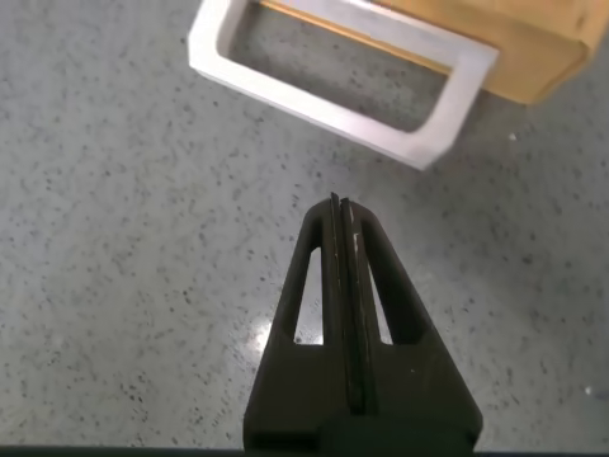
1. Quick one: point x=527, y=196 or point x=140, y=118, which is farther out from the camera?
point x=140, y=118
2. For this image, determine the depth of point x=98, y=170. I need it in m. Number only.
0.28
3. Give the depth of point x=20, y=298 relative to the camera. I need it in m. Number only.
0.29
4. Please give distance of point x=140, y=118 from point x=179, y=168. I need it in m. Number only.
0.04
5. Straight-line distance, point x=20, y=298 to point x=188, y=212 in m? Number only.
0.14
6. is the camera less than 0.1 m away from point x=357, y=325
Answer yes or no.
Yes.
